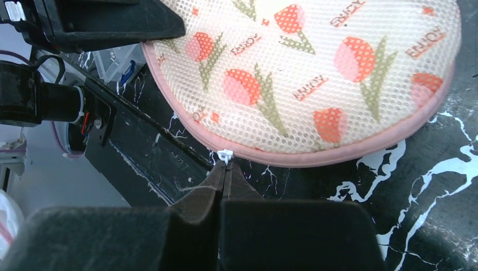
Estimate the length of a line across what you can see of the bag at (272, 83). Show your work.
Physical size ~ 16.4 cm
Edges: (157, 83), (449, 83)
Size in pixels = 449 - 157 = 292 px
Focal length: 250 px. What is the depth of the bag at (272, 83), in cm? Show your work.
Depth = focal length * physical size / size in pixels = 250 * 16.4 / 292 = 14.0 cm
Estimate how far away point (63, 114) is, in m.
0.39
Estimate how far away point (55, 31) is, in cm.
14.3
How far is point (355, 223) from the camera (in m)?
0.03
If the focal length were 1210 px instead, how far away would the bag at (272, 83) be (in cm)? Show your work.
Depth = focal length * physical size / size in pixels = 1210 * 16.4 / 292 = 68.0 cm
